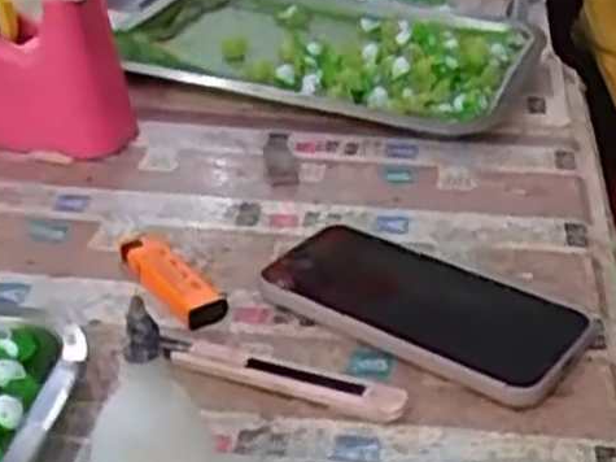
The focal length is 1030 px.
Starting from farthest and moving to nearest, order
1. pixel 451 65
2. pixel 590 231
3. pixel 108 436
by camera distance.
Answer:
pixel 451 65
pixel 590 231
pixel 108 436

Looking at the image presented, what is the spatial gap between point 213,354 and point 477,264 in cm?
16.1

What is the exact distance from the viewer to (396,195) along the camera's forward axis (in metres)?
0.635

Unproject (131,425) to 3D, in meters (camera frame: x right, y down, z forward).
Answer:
(-0.061, 0.068, 0.367)

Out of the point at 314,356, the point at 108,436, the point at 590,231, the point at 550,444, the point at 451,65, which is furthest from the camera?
the point at 451,65

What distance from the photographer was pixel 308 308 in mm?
527

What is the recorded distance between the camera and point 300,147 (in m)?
0.702

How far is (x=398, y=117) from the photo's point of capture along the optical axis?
0.708m

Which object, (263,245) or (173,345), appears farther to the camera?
(263,245)

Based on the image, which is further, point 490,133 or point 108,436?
point 490,133

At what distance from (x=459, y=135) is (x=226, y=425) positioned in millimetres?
311

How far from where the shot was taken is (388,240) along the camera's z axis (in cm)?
58.7

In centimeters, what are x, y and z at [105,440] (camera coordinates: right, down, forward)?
(-7.0, 7.3, 36.4)

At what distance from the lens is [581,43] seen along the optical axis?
1312mm

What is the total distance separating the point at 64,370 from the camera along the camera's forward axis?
0.459 metres

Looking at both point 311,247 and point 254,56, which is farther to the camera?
point 254,56

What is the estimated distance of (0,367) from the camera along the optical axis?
470mm

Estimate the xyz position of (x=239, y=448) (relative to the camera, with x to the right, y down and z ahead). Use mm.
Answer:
(-29, 93, 446)

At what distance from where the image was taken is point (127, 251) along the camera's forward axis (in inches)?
22.68

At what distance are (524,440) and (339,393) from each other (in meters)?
0.084

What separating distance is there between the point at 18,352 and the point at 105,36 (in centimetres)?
29.1

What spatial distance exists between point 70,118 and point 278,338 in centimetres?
27.1

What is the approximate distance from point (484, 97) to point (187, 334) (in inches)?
12.08
